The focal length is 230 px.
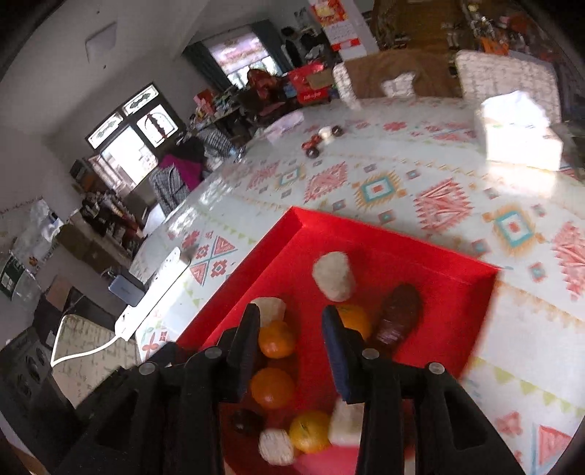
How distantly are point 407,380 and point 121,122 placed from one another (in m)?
5.647

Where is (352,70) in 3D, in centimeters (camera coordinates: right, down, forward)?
(24.8, -70.7, 63.6)

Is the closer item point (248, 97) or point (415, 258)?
point (415, 258)

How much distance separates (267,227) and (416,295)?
0.237m

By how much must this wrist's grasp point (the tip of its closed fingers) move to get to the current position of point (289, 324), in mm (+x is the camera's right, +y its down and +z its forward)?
(-1, 33, 77)

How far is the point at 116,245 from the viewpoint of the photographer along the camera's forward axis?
216.9 centimetres

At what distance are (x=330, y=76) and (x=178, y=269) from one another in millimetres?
2705

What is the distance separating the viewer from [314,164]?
39.5 centimetres

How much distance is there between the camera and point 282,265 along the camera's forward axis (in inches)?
10.22

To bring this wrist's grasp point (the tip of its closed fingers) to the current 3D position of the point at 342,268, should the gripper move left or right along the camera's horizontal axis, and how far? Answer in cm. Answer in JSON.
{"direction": "right", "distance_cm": 4.3}

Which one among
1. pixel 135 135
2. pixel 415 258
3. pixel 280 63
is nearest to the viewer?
pixel 415 258

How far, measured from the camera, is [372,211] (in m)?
0.253

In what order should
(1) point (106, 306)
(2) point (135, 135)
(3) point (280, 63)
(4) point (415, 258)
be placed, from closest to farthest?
(4) point (415, 258), (1) point (106, 306), (2) point (135, 135), (3) point (280, 63)

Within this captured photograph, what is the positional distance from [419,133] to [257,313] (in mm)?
400

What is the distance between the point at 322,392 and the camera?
0.497 ft

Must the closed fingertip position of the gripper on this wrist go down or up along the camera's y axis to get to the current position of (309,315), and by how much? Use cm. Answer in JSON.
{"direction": "down", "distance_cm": 2.2}

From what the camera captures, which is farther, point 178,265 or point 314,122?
point 314,122

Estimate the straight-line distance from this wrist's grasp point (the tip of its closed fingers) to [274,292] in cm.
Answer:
11.3

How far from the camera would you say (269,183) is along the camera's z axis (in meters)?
0.425

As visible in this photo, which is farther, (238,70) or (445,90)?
(238,70)

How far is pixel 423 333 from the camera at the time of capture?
0.142m

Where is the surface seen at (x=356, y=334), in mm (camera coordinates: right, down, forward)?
(30, 36, 92)

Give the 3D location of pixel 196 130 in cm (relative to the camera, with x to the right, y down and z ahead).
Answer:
(-191.3, -250.0, 386.0)

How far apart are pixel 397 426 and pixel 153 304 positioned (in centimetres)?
41.7

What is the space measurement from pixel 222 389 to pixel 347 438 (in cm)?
9.1

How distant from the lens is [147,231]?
3.234m

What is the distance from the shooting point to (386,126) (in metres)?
0.379
